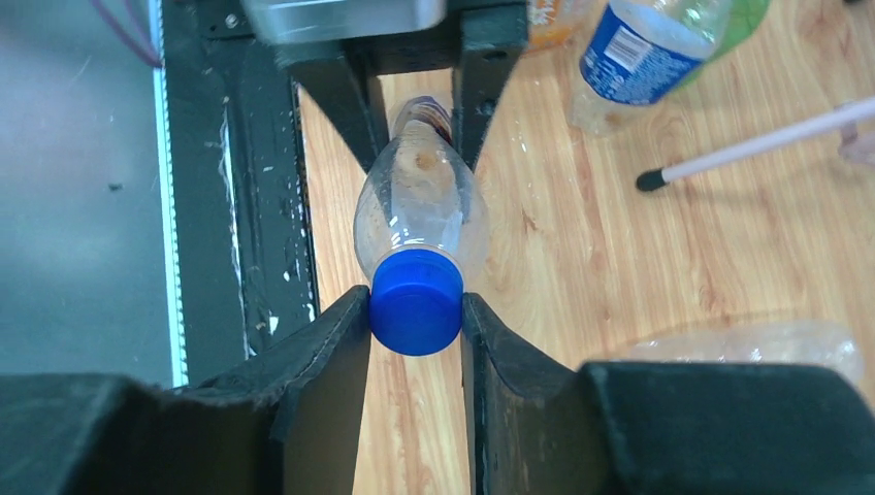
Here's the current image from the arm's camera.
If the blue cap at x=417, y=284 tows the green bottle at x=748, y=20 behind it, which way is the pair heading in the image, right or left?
Left.

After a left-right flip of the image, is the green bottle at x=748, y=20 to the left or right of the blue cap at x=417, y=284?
Left.

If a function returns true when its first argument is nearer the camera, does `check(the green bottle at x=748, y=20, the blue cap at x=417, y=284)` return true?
No.

